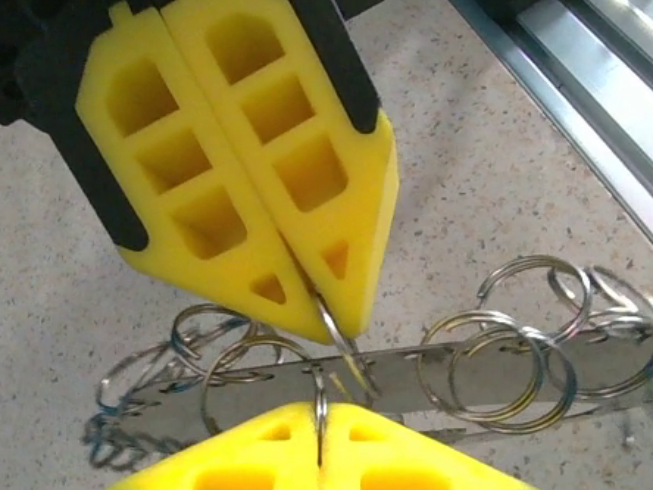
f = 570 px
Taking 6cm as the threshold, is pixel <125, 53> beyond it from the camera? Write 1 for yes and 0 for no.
1
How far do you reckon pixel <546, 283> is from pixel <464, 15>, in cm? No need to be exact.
16
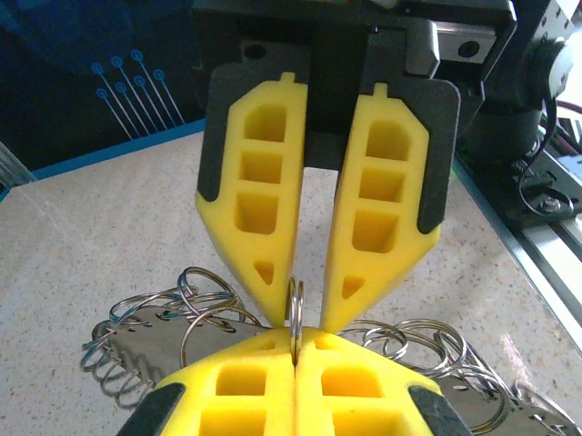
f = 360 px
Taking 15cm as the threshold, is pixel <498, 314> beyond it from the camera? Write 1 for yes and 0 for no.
1
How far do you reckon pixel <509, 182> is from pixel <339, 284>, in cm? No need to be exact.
31
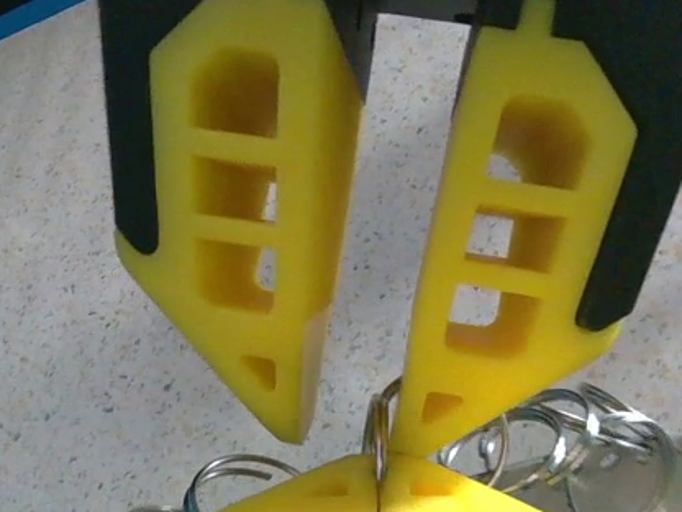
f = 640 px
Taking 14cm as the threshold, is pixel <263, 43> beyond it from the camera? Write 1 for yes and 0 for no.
0
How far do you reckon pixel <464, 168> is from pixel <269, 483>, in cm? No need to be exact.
21
